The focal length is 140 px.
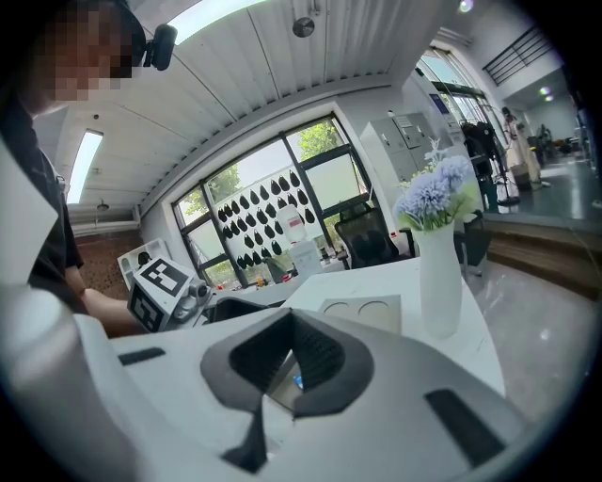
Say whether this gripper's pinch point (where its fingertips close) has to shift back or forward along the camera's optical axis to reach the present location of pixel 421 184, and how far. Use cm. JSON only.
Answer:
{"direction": "forward", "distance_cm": 3.7}

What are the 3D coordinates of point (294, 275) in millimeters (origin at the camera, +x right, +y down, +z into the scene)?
(-11, 520, 2055)

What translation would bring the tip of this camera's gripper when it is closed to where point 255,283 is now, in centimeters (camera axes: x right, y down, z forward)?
(-71.8, 73.6, 234.5)

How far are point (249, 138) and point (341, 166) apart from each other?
152.2cm

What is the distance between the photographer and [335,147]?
6.767ft

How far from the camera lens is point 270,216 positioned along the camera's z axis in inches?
90.75

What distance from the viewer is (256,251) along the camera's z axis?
243.0cm

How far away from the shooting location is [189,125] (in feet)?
4.329

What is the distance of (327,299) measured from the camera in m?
0.464

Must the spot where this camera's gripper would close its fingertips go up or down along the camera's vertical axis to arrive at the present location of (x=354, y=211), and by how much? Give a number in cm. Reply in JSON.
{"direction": "up", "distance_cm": 37.4}

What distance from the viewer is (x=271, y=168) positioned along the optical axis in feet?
7.201

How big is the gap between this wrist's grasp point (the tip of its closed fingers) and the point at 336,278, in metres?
0.643

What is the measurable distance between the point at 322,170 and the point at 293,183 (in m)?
0.513

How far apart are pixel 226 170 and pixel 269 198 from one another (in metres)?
0.996

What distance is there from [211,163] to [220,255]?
5.407ft

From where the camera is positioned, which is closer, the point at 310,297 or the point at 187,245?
the point at 310,297

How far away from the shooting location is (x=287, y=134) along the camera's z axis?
2.045 meters

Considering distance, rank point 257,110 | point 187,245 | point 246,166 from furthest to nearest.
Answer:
point 187,245, point 246,166, point 257,110

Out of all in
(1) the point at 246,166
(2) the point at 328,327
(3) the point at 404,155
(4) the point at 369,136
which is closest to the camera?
(2) the point at 328,327

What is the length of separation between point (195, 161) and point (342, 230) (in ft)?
8.112

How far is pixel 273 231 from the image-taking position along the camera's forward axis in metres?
2.338

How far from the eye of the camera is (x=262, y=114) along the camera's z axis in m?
1.648

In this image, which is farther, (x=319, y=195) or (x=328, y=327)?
(x=319, y=195)

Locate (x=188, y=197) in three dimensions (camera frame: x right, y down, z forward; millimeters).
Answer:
(-2157, -866, 2408)

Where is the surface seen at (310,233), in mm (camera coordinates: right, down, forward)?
(243, -99, 2250)

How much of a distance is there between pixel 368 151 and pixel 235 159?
2.117 m
